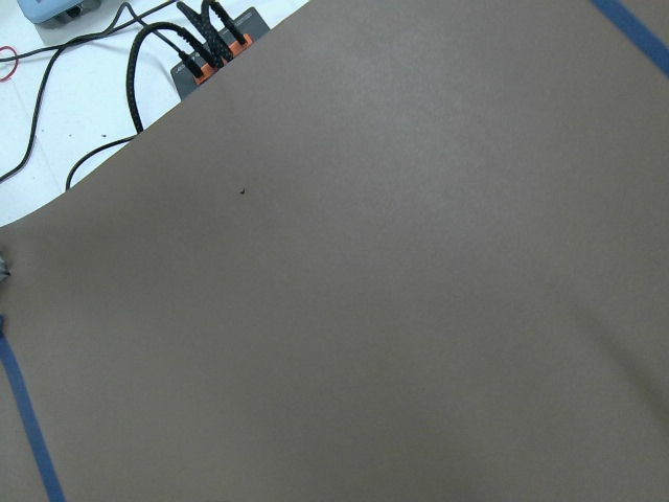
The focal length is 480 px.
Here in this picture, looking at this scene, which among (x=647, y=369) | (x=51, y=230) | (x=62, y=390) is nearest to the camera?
(x=647, y=369)

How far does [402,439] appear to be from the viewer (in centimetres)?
22.9

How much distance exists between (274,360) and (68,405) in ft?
0.44

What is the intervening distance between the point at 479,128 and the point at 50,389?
0.29m

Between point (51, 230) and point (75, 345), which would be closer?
point (75, 345)

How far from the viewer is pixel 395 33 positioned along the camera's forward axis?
0.28 meters

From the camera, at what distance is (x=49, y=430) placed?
0.29 m

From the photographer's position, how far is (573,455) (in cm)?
21.4

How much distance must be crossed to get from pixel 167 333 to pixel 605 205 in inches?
9.53

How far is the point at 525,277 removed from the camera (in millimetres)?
234

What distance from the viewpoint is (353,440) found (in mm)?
237

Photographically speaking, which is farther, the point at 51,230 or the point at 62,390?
the point at 51,230

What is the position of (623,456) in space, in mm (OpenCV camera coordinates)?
(125, 90, 209)

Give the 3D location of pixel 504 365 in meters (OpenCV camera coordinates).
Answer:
(0.080, 0.055, 0.228)

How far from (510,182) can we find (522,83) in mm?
55

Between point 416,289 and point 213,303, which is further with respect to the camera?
point 213,303

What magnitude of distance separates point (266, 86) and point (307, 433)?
20.2 cm

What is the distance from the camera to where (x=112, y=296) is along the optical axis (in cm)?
29.5

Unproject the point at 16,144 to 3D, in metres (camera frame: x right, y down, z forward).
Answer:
(-0.331, -0.108, 0.499)

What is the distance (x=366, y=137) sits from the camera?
272mm

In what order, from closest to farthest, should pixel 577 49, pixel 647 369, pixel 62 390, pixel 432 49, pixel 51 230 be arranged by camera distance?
pixel 647 369 < pixel 577 49 < pixel 432 49 < pixel 62 390 < pixel 51 230

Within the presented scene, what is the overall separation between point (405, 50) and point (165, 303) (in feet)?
0.66

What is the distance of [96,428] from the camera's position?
0.28 m
